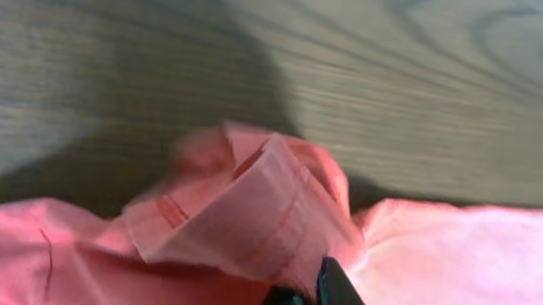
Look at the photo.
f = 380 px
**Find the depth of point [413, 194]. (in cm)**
Roughly 29.4 centimeters.

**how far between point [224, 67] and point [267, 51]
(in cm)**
Best guess: 3.2 centimeters.

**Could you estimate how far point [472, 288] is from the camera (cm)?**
Maybe 31.7 centimeters.

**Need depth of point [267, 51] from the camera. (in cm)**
Approximately 25.1 centimeters.

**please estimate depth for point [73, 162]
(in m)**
0.213 meters from the camera.

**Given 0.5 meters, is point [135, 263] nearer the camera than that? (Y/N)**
Y

